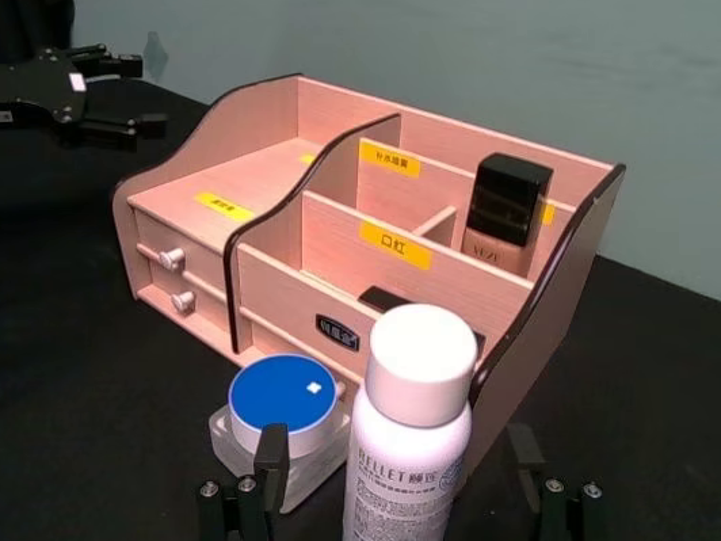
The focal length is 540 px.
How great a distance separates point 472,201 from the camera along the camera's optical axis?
1.018 feet

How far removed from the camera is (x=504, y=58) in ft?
1.66

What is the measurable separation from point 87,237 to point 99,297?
0.314 feet

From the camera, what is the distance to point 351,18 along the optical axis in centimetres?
59.8

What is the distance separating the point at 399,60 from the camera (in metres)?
0.58

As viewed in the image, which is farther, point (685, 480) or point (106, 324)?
point (106, 324)

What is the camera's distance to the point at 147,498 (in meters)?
0.28

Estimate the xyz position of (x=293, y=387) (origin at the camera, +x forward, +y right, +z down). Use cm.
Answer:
(27.6, -3.4, 6.0)

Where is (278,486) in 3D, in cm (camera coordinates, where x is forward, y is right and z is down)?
(14.2, -2.2, 5.7)

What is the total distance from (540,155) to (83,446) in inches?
13.13

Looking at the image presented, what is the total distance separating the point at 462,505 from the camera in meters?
0.29

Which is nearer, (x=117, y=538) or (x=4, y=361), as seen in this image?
(x=117, y=538)

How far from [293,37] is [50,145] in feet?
1.05

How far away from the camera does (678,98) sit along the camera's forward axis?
0.42 metres

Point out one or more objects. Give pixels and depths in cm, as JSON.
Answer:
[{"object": "jar", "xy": [283, 412], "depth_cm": 26.2}, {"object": "bottle", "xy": [411, 446], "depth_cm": 17.5}]

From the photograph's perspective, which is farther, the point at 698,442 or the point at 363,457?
the point at 698,442

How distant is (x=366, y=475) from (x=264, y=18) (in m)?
0.65

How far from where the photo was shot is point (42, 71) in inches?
15.65
